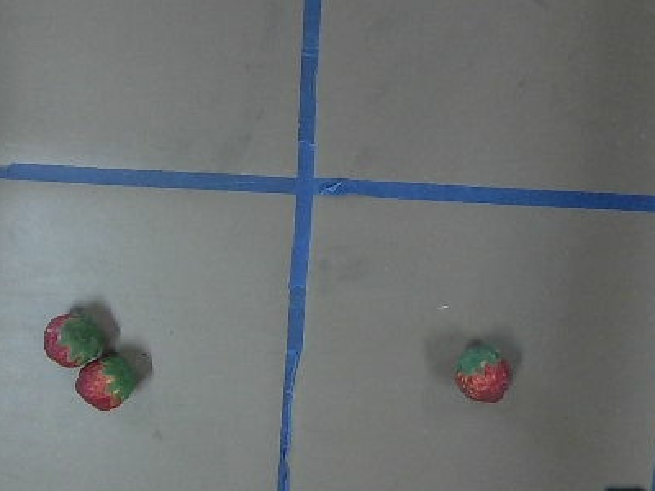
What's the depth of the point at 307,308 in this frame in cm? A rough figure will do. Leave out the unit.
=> 46
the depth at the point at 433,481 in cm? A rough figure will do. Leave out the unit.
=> 49
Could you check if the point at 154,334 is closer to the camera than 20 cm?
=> no
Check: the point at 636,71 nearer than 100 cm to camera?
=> yes
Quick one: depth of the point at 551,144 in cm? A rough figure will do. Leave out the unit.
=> 45
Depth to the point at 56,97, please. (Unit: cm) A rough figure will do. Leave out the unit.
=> 44
